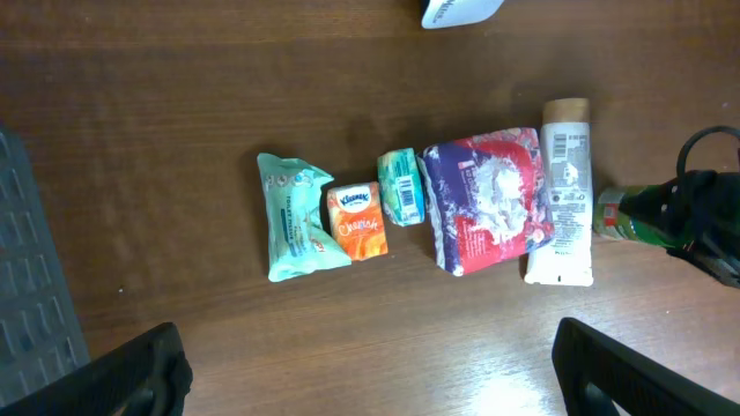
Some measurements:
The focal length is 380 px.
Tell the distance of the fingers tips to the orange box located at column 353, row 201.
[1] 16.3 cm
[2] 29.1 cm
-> 2
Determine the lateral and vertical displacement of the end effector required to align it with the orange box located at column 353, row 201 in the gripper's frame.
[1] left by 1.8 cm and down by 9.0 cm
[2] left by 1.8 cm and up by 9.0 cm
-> 1
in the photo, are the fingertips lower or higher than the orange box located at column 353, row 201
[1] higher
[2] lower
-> 2
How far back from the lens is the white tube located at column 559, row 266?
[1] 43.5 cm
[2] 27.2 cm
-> 1
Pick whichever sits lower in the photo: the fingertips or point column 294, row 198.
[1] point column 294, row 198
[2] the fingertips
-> 2
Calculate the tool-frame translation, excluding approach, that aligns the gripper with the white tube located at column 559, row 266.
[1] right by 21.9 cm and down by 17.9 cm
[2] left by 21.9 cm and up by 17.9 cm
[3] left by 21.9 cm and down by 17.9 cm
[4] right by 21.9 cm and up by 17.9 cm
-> 1
